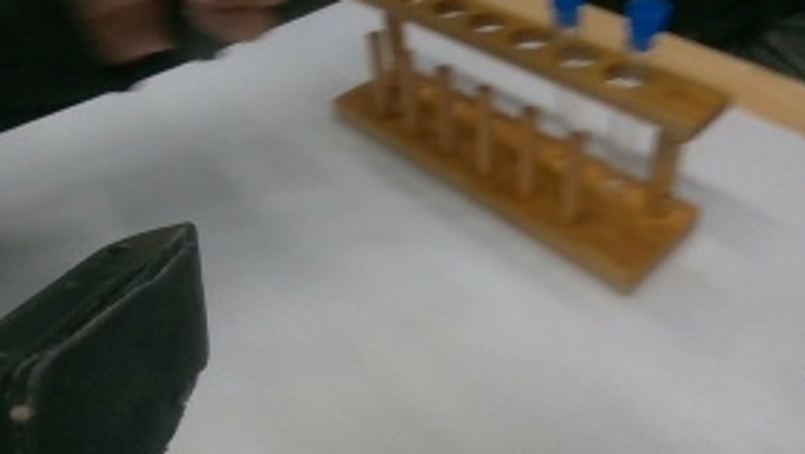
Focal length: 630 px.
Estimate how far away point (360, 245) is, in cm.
34.6
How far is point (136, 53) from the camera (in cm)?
27.0
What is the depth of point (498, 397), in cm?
27.2
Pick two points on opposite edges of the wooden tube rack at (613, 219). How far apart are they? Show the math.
True size ~ 19.1 cm
Edge pixels: (372, 71), (671, 191)
Size in the image = sqrt((671 - 372)**2 + (191 - 71)**2) = 322 px
